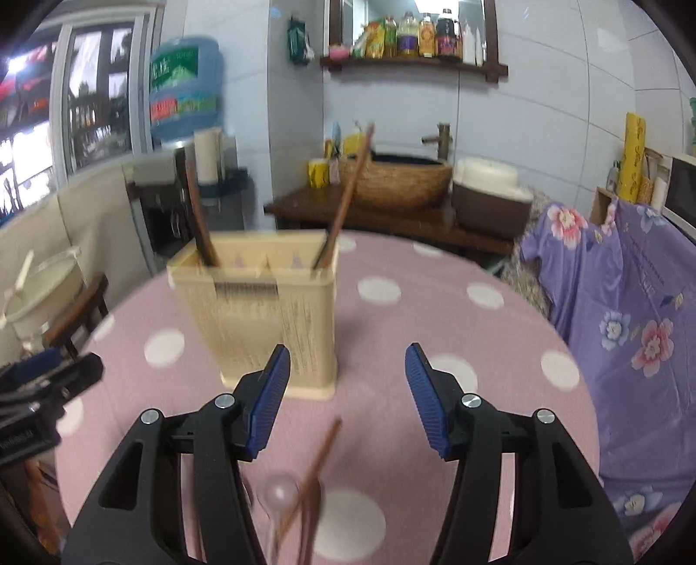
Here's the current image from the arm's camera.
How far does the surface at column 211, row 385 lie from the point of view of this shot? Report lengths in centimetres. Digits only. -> 26.9
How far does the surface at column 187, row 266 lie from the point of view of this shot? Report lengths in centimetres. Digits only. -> 21.0
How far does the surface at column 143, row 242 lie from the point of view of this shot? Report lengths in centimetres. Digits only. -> 86.0
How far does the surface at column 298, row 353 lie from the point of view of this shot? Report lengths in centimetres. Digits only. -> 22.7
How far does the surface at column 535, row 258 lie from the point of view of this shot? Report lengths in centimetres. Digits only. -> 57.7
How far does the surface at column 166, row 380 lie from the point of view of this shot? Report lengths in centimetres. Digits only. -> 26.3
